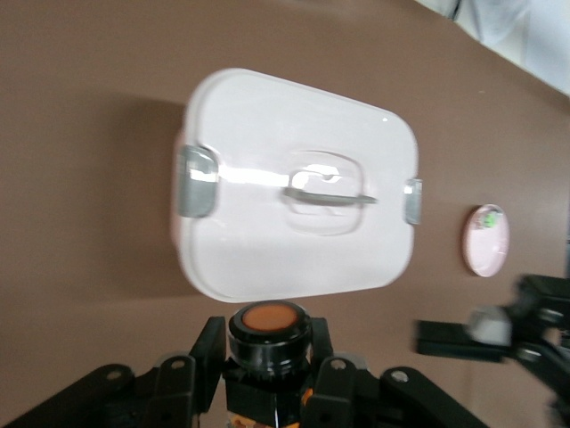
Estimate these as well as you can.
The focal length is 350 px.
Query: Planning a pinch grasp on the switch @ (270, 323): how wide is it?
Result: around 3.2 cm
